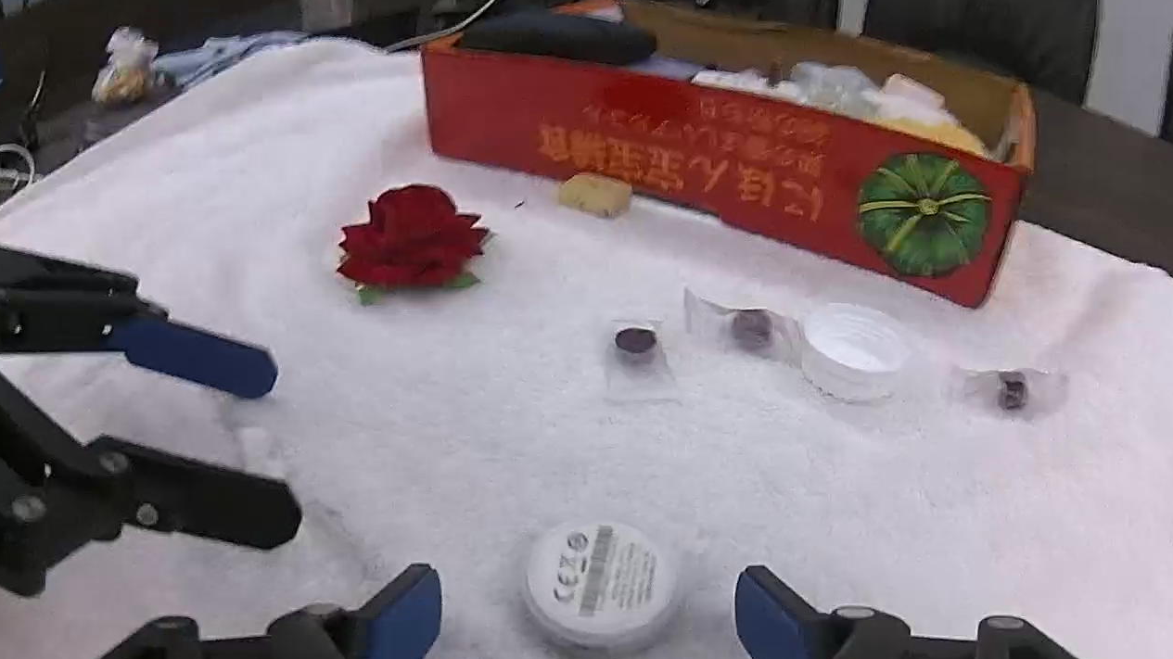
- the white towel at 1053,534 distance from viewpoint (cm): 18
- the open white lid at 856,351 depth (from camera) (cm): 23
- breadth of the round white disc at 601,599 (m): 0.04
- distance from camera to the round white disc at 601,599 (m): 0.17
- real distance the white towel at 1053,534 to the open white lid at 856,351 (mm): 94
